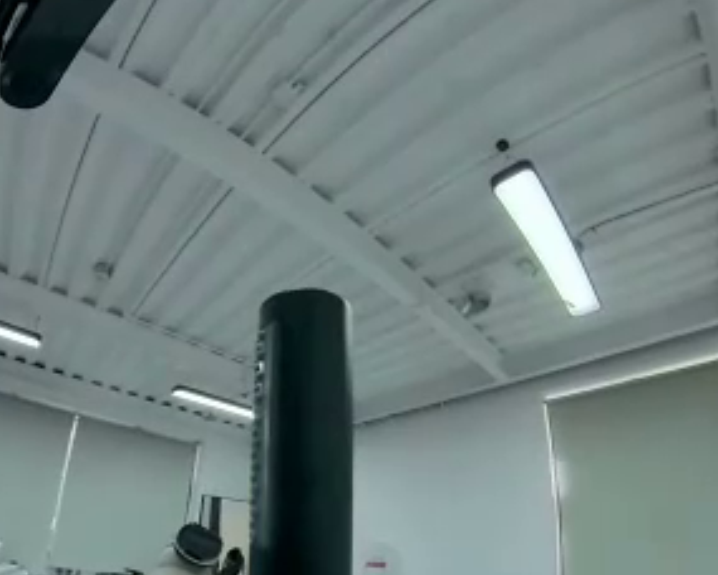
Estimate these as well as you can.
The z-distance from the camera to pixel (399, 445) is four hundred six centimetres.
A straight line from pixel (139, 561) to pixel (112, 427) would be one hundred ninety centimetres long.
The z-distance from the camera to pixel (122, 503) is three hundred seventy-two centimetres.
